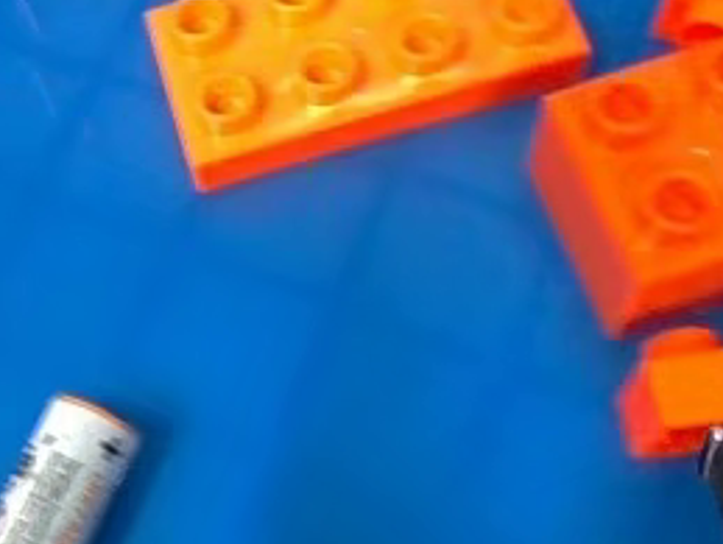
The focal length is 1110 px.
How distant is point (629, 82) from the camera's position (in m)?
0.163

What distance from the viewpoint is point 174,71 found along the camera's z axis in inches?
6.88

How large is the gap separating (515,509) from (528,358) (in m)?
0.023

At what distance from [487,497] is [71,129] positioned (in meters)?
0.089

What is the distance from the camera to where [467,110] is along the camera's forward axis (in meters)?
0.182

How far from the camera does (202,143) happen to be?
16.9 centimetres

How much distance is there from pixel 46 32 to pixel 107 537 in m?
0.090

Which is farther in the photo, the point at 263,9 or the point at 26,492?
the point at 263,9

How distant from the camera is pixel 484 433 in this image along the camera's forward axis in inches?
6.34

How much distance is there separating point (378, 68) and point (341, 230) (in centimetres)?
2.5

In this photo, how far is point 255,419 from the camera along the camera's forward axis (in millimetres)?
160

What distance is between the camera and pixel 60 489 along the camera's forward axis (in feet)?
0.470

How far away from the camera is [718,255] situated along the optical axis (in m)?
0.155

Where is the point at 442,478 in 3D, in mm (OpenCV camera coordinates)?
(11, 29, 158)

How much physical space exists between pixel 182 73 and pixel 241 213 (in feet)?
0.078

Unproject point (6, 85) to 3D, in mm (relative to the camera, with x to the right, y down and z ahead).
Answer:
(-60, -32, 185)

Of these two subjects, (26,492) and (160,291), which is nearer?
(26,492)

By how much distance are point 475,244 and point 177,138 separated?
0.051m

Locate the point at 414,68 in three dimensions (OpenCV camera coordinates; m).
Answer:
(0.007, -0.030, 0.173)

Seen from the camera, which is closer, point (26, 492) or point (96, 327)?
point (26, 492)

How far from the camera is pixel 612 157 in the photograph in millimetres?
160
